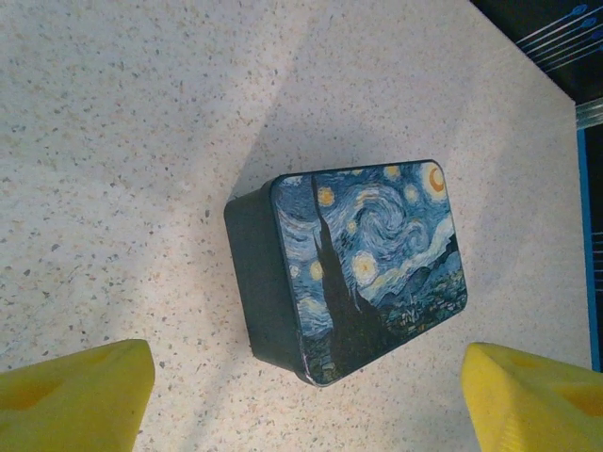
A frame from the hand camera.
[INFO] the painted tin box real width: 12.7 centimetres.
[INFO] true length of the painted tin box: 18.1 centimetres.
